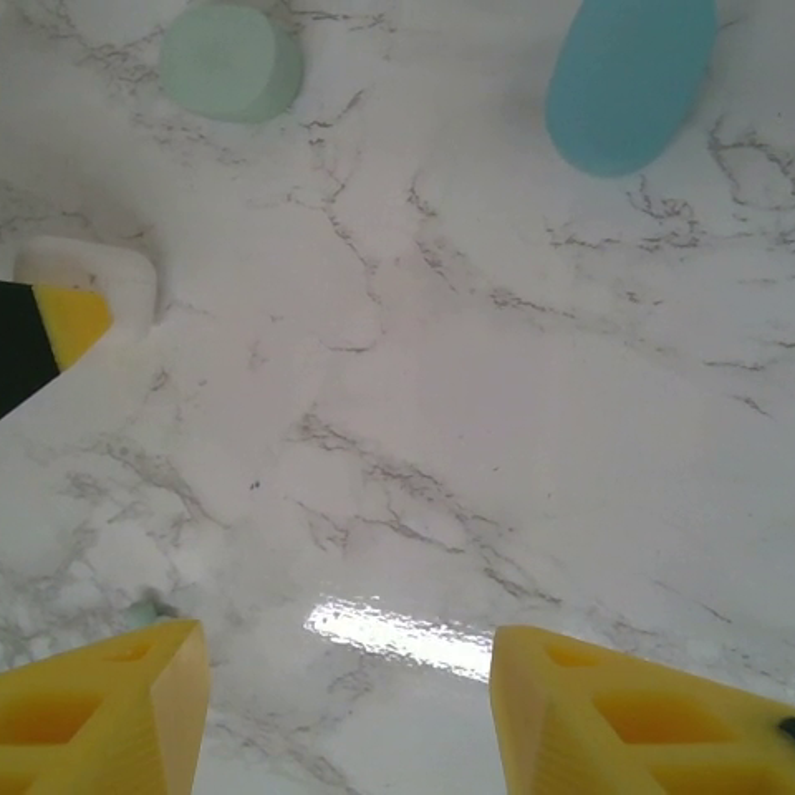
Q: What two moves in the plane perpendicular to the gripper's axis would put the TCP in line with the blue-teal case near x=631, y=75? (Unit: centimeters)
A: Right: 8.4 cm / up: 7.6 cm.
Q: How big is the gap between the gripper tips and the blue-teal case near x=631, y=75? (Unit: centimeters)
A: 18.7 cm.
